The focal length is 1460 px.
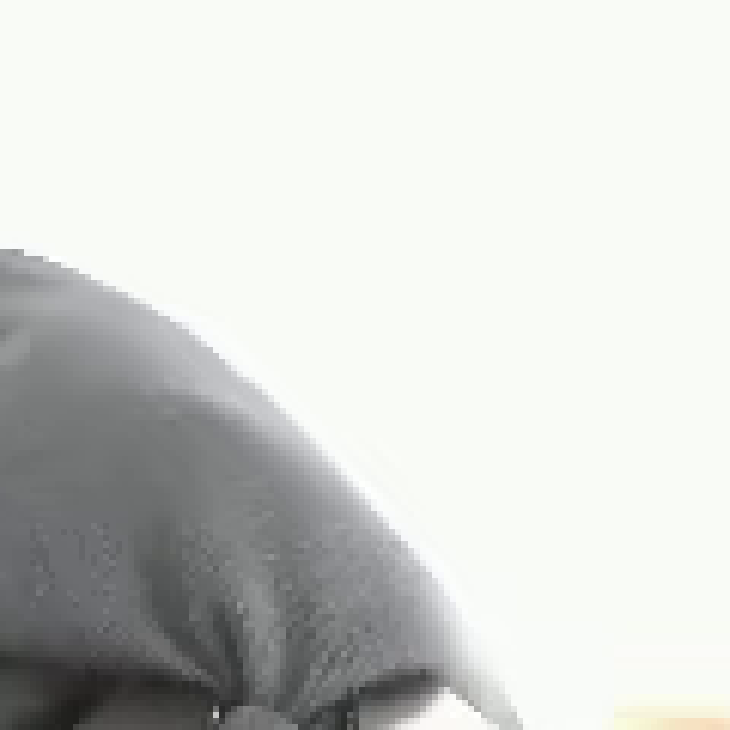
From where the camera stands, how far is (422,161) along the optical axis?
488 millimetres

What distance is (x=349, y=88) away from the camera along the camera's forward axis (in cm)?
48.3

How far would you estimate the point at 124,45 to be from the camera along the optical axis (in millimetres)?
453

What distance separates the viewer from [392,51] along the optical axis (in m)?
0.492

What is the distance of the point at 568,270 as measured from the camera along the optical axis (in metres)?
0.502

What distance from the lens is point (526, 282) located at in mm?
494

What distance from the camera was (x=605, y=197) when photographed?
1.691ft

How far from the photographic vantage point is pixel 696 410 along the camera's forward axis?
20.12 inches

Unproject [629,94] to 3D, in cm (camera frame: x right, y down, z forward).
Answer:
(9.3, -9.6, 53.0)

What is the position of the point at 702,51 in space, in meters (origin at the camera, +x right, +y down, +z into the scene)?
(0.123, -0.114, 0.549)

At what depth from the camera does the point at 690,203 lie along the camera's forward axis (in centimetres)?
53.0

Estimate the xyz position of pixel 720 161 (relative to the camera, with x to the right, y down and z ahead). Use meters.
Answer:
(0.128, -0.073, 0.540)
